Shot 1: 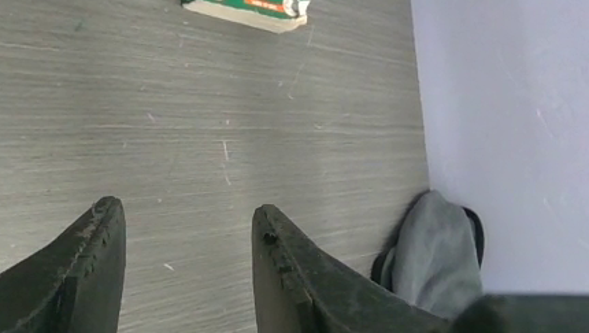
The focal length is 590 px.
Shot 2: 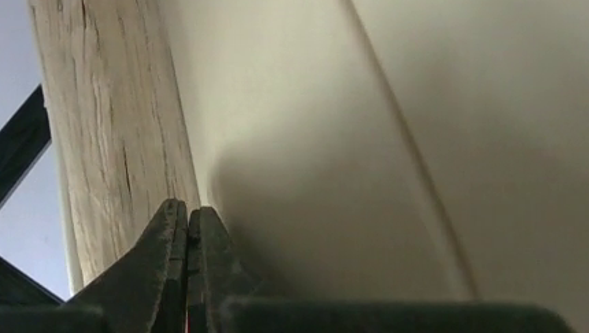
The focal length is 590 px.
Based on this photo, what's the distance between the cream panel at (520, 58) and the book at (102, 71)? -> 12.1 centimetres
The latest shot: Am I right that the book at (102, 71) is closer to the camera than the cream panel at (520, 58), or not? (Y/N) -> N
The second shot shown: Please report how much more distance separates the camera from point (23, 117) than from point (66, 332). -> 28.0 centimetres
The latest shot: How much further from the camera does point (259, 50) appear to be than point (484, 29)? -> 5.0 centimetres
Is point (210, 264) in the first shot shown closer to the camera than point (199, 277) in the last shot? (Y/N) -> N
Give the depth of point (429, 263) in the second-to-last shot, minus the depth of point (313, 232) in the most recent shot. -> 58.0 centimetres
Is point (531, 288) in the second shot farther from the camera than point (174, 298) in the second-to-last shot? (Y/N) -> N
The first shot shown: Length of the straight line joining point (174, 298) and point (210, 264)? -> 4.5 centimetres
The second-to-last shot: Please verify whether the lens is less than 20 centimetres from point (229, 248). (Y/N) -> N
